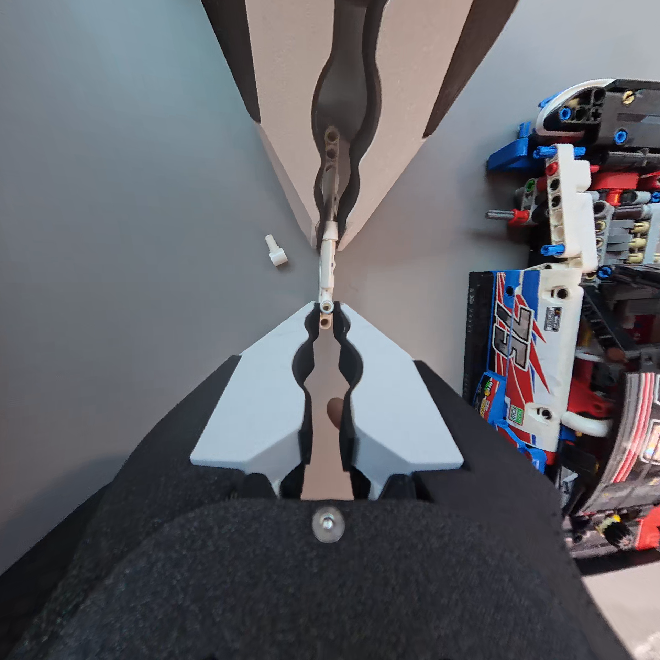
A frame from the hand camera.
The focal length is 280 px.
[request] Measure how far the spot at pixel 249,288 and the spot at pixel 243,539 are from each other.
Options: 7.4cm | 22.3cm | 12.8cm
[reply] 12.8cm
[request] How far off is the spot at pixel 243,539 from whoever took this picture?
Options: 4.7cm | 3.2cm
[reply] 4.7cm
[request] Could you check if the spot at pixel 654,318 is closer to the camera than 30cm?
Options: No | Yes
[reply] Yes
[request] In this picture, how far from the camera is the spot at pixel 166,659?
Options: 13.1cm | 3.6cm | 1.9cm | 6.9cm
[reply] 3.6cm
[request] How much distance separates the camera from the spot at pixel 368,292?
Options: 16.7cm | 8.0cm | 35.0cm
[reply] 16.7cm
